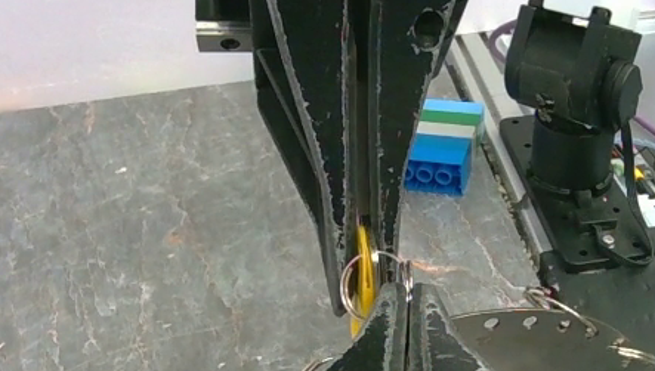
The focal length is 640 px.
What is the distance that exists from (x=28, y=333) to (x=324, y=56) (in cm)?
39.5

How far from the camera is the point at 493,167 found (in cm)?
54.3

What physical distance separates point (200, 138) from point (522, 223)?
12.74 inches

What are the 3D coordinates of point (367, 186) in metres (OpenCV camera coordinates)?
(0.011, 0.000, 0.165)

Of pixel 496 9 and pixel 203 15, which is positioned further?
pixel 496 9

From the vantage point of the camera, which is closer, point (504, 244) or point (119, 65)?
point (504, 244)

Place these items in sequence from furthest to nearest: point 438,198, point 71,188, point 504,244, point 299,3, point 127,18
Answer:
point 127,18 → point 71,188 → point 438,198 → point 504,244 → point 299,3

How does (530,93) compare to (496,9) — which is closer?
(530,93)

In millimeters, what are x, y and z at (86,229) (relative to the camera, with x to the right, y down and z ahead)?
(-193, 37, 549)

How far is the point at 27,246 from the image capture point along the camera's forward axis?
1.782ft

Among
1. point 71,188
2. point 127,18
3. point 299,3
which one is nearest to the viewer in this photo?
point 299,3

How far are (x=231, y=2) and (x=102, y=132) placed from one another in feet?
1.70

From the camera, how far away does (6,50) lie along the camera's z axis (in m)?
0.76

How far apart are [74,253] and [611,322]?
404mm

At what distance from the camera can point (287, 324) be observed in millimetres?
433

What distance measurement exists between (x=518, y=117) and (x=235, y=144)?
0.27 meters

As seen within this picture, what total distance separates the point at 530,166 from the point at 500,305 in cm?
14.0

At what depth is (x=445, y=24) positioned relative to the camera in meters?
0.15

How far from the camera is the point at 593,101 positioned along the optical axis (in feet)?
1.33

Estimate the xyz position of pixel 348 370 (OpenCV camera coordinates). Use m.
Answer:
(0.003, 0.027, 0.093)

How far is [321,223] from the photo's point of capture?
0.613 ft

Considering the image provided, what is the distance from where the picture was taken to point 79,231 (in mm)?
551

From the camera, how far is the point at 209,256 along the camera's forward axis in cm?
50.1
